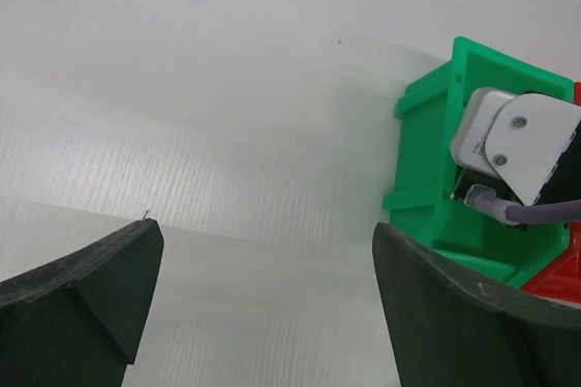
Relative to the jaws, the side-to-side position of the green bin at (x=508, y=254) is 199mm right.
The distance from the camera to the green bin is 340mm.
